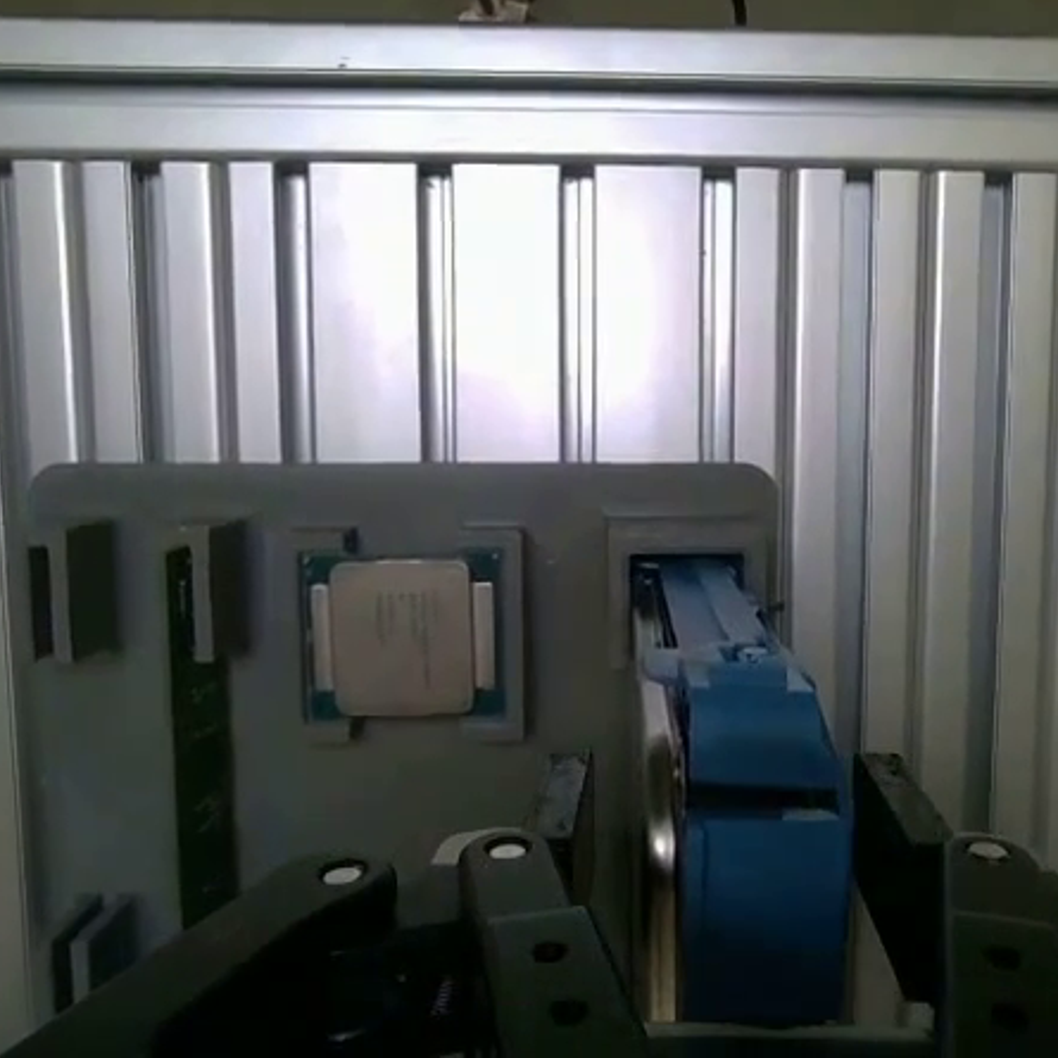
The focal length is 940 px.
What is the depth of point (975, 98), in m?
0.26
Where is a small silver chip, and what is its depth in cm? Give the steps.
Position in the image: (398, 619)
Endpoints: (396, 559), (404, 715)
Apparent size = sqrt((404 - 396)**2 + (715 - 559)**2) = 156 px
Real size ~ 4.2 cm
Distance = focal length * real size / apparent size = 940 * 4.2 / 156 = 25.3 cm
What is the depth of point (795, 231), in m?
0.26
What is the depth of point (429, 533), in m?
0.25
